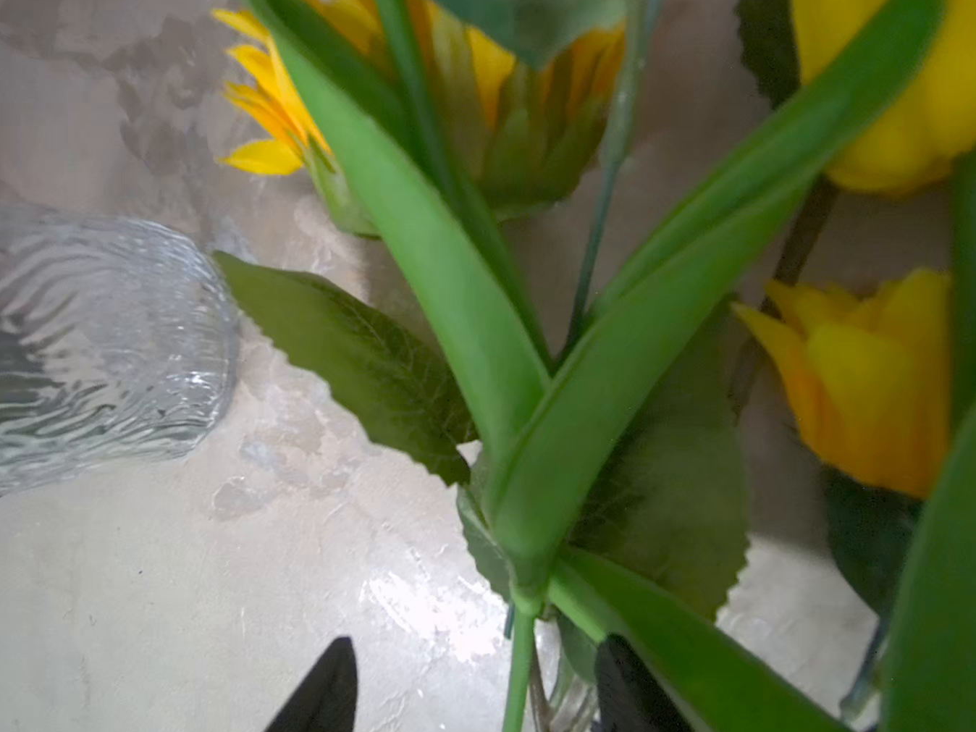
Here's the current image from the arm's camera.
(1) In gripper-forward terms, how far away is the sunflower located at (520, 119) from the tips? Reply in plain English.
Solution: Along where the gripper points, the separation between its tips and the sunflower located at (520, 119) is 4 cm.
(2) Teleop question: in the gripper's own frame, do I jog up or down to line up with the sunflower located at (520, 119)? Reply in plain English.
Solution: In the tool frame, the vertical direction toward the sunflower located at (520, 119) is up.
